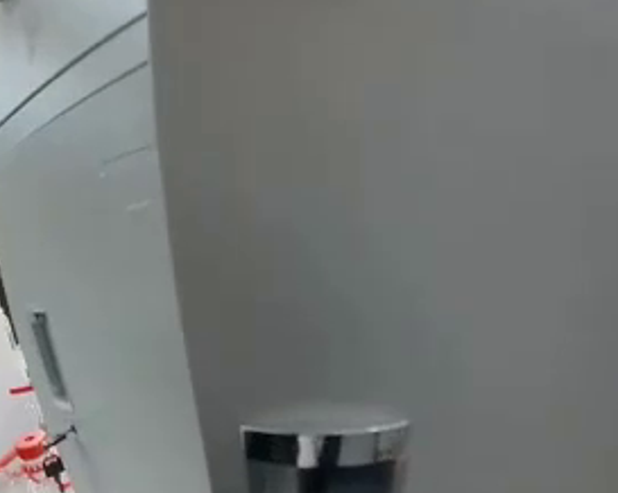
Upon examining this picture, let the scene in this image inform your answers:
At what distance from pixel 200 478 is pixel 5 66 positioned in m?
0.39

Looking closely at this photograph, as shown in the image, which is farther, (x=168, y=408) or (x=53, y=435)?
(x=53, y=435)

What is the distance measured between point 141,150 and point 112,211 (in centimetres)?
4.5

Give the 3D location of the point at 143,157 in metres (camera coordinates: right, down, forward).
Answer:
(-0.090, -0.053, 0.181)

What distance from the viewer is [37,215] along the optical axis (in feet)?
0.75

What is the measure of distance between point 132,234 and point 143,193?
0.087 ft

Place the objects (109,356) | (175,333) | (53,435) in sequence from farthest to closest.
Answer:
(53,435) > (109,356) > (175,333)

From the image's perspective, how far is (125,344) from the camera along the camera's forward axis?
8.14 inches

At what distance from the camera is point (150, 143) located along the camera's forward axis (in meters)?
0.18

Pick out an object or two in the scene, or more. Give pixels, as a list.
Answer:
- ajar locker door (483,141)

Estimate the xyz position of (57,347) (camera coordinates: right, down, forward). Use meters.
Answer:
(-0.223, 0.080, 0.245)

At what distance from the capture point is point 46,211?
22.3 cm

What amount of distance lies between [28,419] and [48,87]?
4.532 ft

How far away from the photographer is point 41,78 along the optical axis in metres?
0.21

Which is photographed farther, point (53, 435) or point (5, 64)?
point (53, 435)

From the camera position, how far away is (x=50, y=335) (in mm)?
247

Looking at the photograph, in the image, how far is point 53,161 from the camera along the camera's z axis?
0.697 ft

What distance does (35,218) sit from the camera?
0.23 meters
